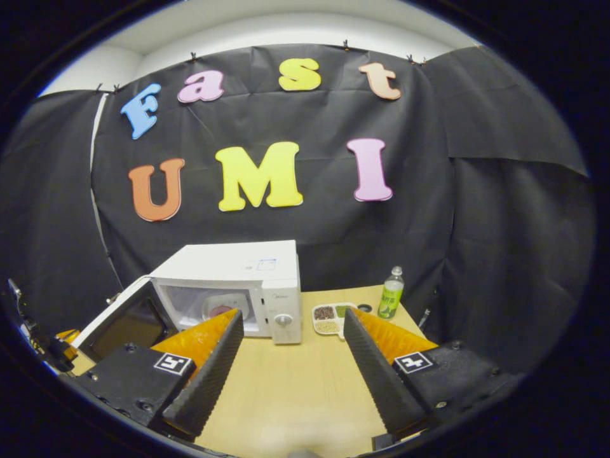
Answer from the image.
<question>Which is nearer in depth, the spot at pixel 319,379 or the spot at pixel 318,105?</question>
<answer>The spot at pixel 319,379</answer>
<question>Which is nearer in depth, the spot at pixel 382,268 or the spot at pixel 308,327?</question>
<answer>The spot at pixel 308,327</answer>
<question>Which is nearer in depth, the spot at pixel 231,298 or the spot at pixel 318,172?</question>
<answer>The spot at pixel 231,298</answer>
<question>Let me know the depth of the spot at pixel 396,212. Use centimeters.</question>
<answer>86.4 centimeters</answer>
